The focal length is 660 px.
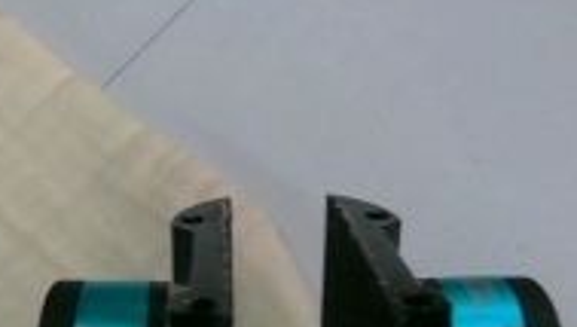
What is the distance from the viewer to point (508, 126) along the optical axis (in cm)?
17.5

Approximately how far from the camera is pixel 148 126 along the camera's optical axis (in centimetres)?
16.5

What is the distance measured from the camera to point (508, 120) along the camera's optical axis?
0.18 m

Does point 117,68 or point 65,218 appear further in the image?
point 117,68

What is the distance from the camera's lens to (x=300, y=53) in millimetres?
182

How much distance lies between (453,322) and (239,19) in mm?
126

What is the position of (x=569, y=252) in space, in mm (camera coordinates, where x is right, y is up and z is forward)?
(63, -21, 158)

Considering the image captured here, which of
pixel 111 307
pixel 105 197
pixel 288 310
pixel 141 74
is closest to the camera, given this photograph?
pixel 111 307

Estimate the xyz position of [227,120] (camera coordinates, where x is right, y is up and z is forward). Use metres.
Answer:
(-0.016, 0.010, 0.168)

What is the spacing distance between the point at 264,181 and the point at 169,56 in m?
0.04

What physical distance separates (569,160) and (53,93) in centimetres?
13.0

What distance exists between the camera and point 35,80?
0.17m

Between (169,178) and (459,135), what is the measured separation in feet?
0.24

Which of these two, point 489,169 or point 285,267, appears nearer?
point 285,267

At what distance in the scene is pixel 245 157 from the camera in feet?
0.54

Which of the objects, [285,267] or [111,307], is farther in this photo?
[285,267]

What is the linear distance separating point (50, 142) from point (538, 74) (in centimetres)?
12.7

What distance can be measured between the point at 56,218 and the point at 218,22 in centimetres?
7.1

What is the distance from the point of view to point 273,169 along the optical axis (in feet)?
0.53

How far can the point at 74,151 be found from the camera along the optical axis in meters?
0.16

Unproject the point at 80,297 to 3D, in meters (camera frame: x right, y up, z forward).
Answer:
(-0.026, -0.017, 0.079)

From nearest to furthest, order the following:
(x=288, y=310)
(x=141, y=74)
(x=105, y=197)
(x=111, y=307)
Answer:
(x=111, y=307)
(x=288, y=310)
(x=105, y=197)
(x=141, y=74)

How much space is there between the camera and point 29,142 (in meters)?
0.16
